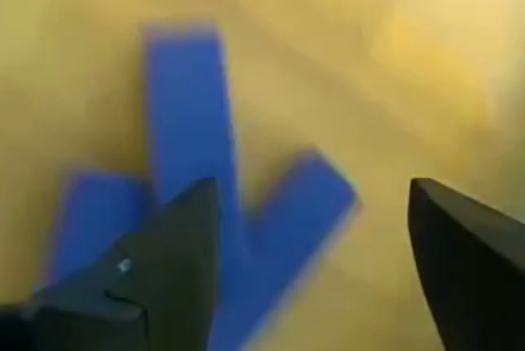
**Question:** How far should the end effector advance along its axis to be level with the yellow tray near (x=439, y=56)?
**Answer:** 13.3 centimeters

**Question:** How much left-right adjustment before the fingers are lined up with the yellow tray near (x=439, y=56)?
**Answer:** 6.0 centimeters right

